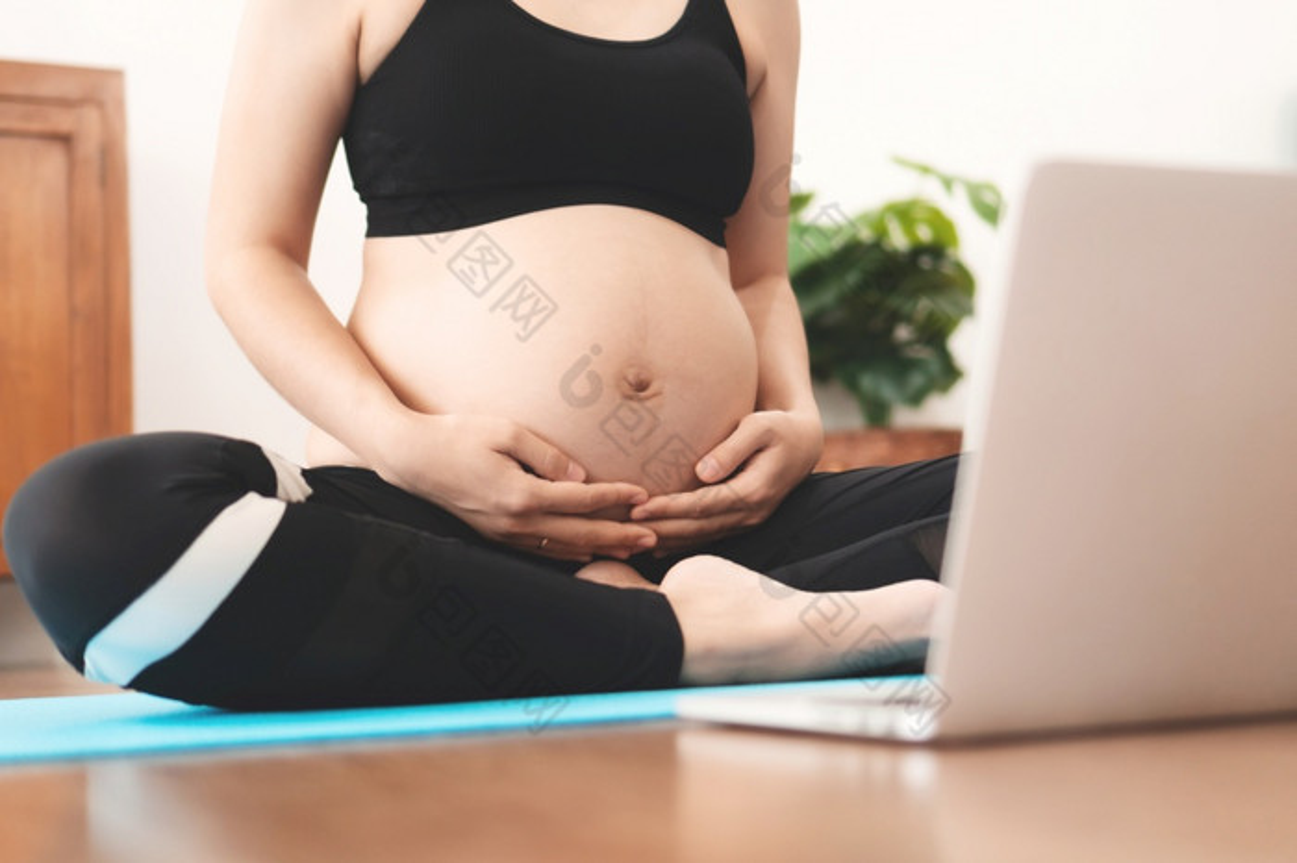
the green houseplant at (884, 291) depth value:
2.6 m
